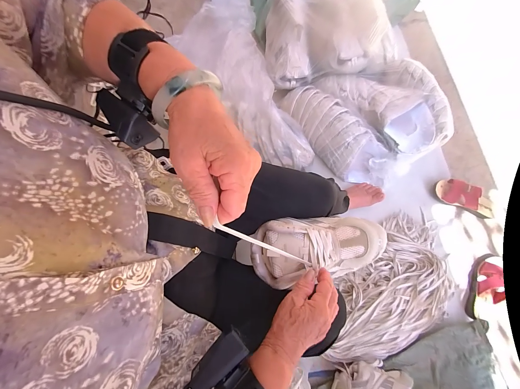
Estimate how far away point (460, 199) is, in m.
0.793
